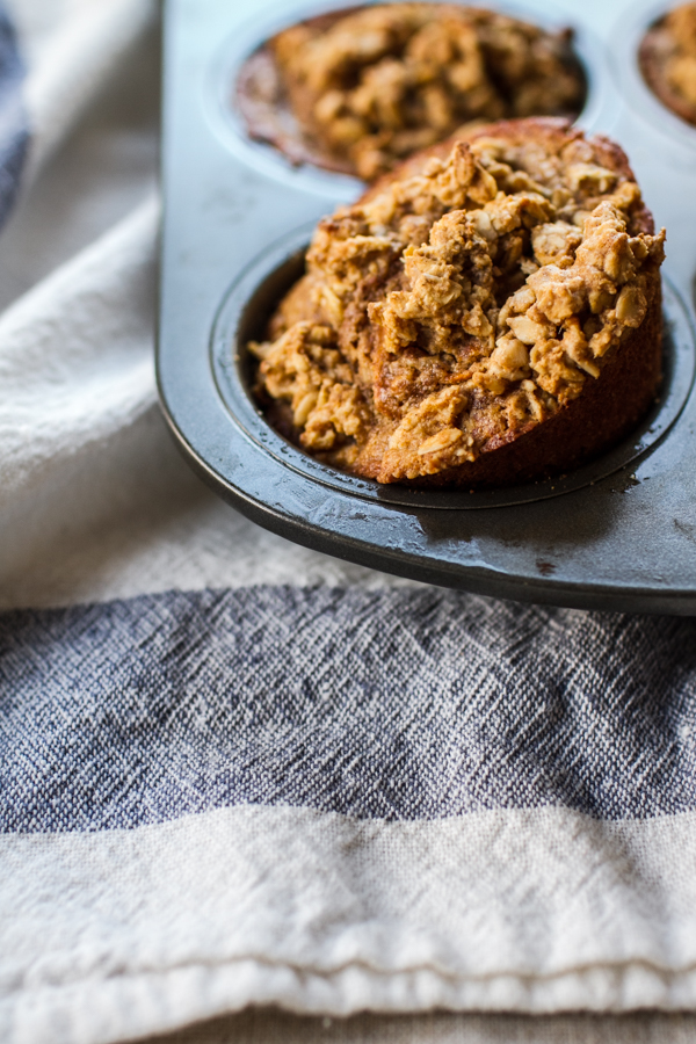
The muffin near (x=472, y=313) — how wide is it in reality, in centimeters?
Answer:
6.6 centimeters or so.
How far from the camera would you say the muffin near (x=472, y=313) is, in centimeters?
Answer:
21.3 centimeters.
